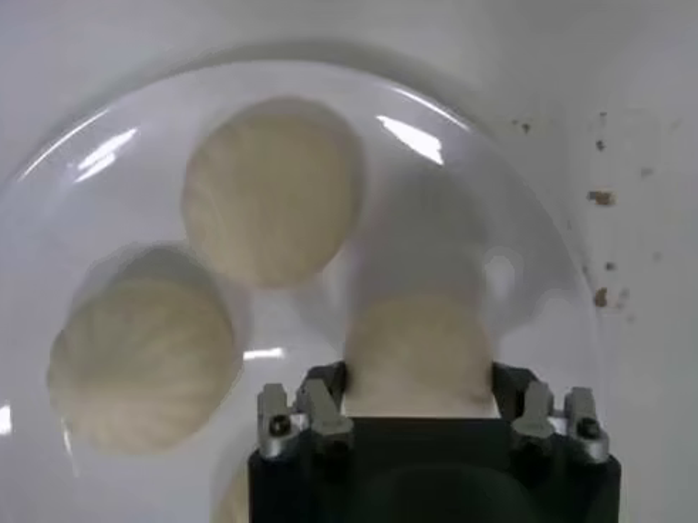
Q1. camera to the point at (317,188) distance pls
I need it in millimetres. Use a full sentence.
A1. From where the picture was taken, the point at (317,188) is about 236 millimetres away.

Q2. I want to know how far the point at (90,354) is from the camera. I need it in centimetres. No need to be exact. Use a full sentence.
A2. Measured from the camera, the point at (90,354) is 22 centimetres away.

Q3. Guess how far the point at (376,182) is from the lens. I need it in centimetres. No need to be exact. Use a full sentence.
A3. The camera is separated from the point at (376,182) by 25 centimetres.

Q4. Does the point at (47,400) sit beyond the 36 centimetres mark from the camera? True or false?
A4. false

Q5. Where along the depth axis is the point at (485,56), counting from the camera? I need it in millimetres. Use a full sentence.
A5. The point at (485,56) appears at a camera distance of 257 millimetres.

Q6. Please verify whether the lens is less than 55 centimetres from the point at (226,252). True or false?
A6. true

